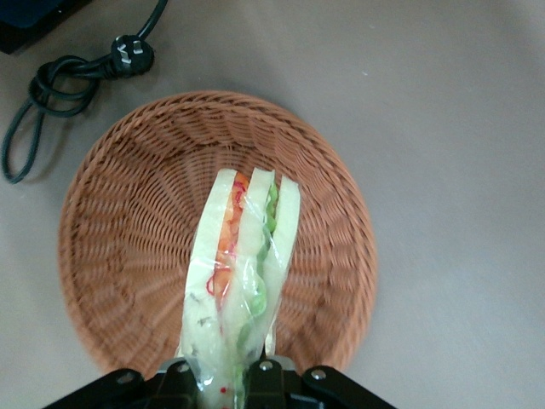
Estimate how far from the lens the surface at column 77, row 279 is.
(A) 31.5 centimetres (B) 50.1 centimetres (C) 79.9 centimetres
(A)
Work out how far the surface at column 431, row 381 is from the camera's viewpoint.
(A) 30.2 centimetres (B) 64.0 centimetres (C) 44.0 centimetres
(A)
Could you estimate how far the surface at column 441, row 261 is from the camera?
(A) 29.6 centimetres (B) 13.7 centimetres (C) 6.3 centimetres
(A)
